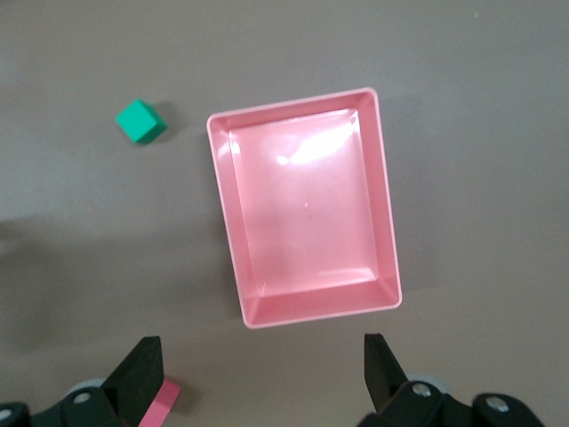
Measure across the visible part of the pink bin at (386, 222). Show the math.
Actual size ≈ 24.4 cm
Edges: (225, 221), (388, 197)
Apparent size = √((388 − 225)² + (221 − 197)²) = 165 px
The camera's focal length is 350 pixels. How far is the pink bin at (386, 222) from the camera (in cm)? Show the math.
Distance = focal length × actual size / apparent size = 350 × 24.4 / 165 = 51.8 cm
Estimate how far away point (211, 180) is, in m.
0.593
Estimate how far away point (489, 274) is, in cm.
60.3
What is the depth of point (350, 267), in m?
0.608
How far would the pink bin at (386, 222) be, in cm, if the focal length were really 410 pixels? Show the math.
Distance = focal length × actual size / apparent size = 410 × 24.4 / 165 = 60.6 cm
